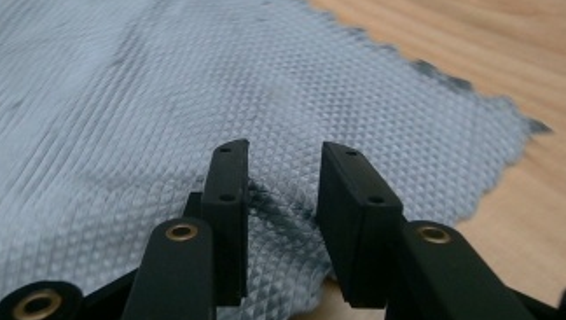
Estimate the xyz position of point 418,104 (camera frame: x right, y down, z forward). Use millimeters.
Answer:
(45, -19, 131)

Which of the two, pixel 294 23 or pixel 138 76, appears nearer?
pixel 138 76

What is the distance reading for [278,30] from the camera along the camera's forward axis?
5.71 inches

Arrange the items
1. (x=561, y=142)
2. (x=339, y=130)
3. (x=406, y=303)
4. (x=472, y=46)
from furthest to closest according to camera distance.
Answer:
(x=472, y=46) > (x=561, y=142) > (x=339, y=130) > (x=406, y=303)

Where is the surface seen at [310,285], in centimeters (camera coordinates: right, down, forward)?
(0.6, 2.9, 8.9)

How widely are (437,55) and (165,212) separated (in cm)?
11.9

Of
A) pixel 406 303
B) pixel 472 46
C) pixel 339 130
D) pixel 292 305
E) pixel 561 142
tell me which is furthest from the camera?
pixel 472 46

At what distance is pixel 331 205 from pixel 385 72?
0.066m

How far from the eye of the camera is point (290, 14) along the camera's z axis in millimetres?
154

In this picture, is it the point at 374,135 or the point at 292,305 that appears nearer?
the point at 292,305

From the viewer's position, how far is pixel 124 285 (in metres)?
0.063

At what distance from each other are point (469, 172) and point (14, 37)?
0.170 m

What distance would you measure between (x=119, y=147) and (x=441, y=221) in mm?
88

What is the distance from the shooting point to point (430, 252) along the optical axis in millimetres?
66

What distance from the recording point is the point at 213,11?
0.152m

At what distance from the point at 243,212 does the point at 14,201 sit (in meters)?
0.063

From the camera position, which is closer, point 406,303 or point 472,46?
point 406,303

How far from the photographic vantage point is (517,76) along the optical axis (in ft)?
0.489

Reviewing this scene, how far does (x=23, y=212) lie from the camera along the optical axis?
0.298 feet

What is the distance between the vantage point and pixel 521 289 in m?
0.108

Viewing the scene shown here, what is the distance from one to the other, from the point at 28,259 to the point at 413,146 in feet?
0.361

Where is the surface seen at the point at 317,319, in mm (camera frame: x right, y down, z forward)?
(8, 40, 96)

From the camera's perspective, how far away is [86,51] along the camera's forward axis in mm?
132
